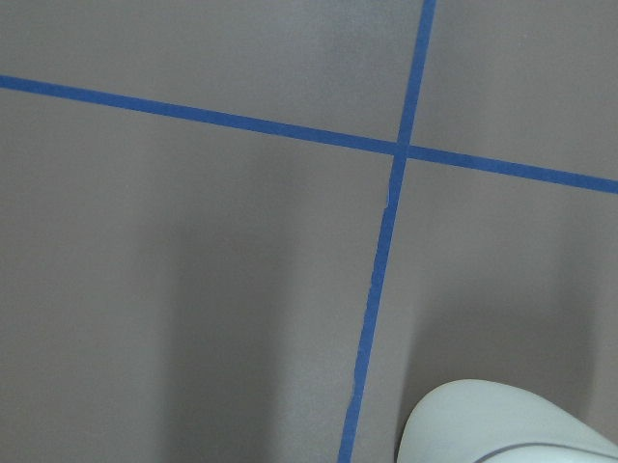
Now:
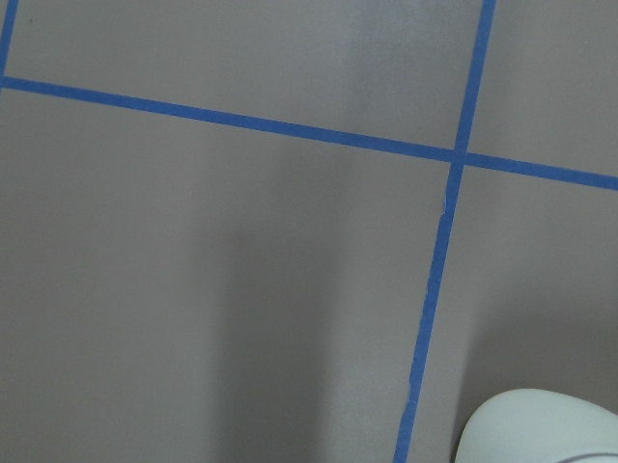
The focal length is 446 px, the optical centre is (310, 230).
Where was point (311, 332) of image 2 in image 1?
[255, 328]
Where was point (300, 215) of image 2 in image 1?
[243, 209]
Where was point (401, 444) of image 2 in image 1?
[346, 438]
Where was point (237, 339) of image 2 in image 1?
[178, 337]
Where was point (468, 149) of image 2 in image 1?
[411, 142]
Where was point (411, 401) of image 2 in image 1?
[356, 395]
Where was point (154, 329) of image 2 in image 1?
[91, 329]
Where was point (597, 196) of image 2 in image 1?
[534, 188]
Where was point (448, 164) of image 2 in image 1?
[391, 157]
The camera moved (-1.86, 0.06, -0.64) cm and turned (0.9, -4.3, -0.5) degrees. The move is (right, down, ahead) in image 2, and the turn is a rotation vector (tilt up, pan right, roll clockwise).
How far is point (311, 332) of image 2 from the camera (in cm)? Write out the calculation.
In image 1: (255, 328)
Lens distortion: small
Without the rotation = (255, 328) rotated by (-0.9, 4.3, 0.5) degrees = (288, 334)
Shift in x = 288 - 311 = -23 px
Pixels from centre = 288 - 310 = -22 px
Depth = (focal length · move right - pixels from centre · move ahead) / shift = (446 · (-1.86) - (-22) · (-0.64)) / (-23) = (-829.56 - 14.08) / (-23) = -843.64 / (-23) = 36.7 cm
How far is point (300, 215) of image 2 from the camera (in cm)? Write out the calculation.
In image 1: (243, 209)
Lens distortion: small
Without the rotation = (243, 209) rotated by (-0.9, 4.3, 0.5) degrees = (277, 216)
Shift in x = 277 - 300 = -23 px
Pixels from centre = 277 - 310 = -33 px
Depth = (focal length · move right - pixels from centre · move ahead) / shift = (446 · (-1.86) - (-33) · (-0.64)) / (-23) = (-829.56 - 21.12) / (-23) = -850.68 / (-23) = 37.0 cm
